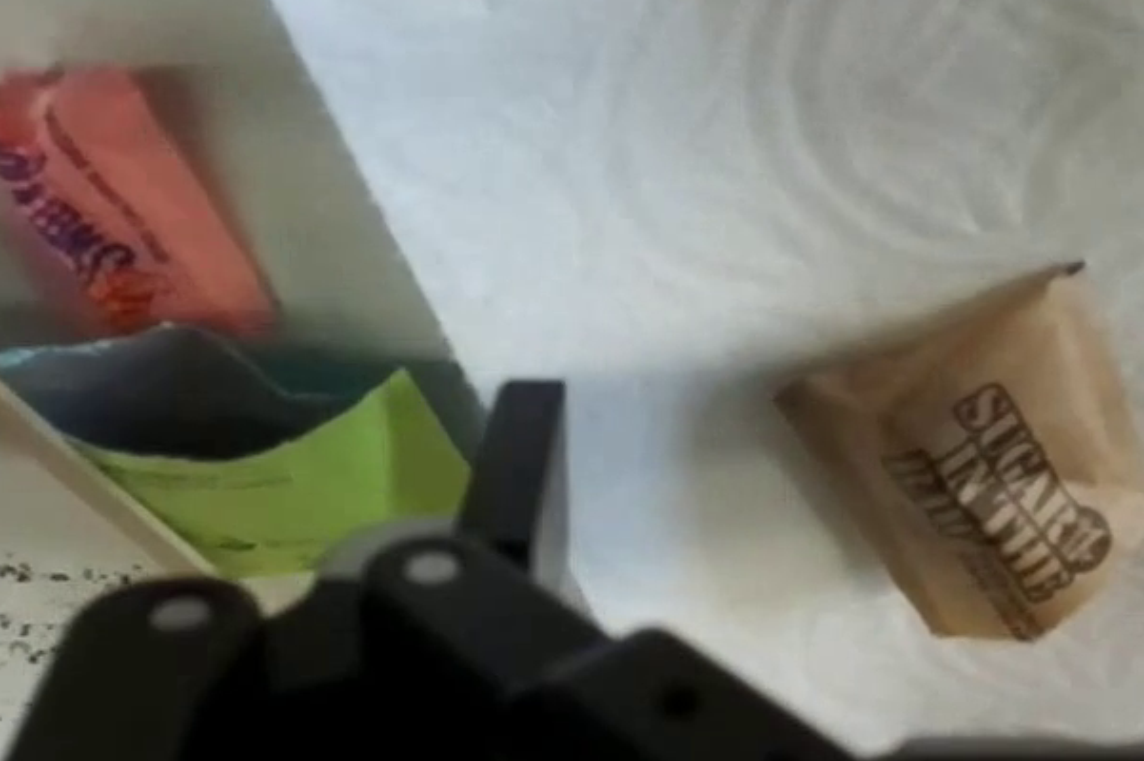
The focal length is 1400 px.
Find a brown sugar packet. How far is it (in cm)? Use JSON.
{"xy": [988, 474], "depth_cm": 19.9}
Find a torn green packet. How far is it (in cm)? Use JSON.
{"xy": [284, 474], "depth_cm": 19.0}
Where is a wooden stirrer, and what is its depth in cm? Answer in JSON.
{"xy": [19, 419], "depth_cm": 17.6}
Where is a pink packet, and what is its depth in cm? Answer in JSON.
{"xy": [111, 200], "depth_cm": 18.5}
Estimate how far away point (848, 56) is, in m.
0.173
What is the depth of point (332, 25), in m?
0.157
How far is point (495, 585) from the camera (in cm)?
11.4
